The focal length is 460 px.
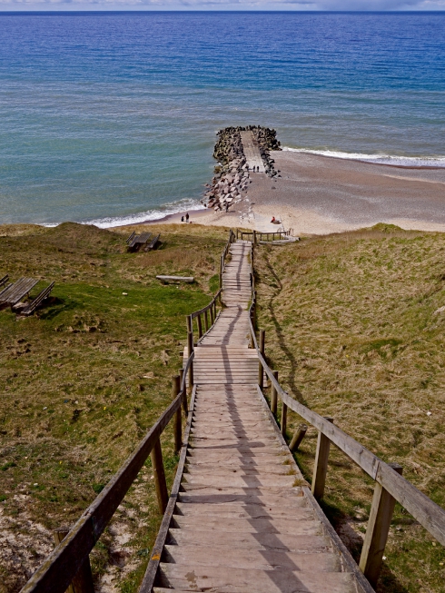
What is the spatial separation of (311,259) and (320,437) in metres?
19.5

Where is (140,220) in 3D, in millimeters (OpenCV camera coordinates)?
(-7066, -6548, 39889)

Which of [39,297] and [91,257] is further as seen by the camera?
[91,257]

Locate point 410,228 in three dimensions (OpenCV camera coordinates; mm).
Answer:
(13950, -5042, 34809)

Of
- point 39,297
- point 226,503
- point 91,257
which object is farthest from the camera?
point 91,257

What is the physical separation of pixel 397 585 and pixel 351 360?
839cm

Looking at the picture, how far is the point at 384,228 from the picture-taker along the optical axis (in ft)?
91.4

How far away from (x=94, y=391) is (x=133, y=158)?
47543 millimetres

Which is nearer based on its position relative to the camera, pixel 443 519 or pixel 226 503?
pixel 443 519

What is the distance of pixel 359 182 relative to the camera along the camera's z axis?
154 feet

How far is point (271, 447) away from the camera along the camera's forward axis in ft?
24.8

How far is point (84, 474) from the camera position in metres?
8.45

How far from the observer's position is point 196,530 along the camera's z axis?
15.8 ft

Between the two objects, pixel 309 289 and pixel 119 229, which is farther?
pixel 119 229

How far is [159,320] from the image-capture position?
1844 centimetres

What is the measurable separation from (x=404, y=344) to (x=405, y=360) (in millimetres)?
1102

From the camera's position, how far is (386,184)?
4620 centimetres

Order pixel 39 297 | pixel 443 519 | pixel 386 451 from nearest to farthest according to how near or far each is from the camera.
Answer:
pixel 443 519
pixel 386 451
pixel 39 297

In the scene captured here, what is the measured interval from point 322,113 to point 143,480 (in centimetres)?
7787

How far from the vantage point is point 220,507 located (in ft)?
17.9

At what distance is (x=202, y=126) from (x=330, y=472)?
225ft

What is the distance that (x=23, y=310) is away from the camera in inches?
674

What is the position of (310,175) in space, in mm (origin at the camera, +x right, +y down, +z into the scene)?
(9311, -12850, 49884)
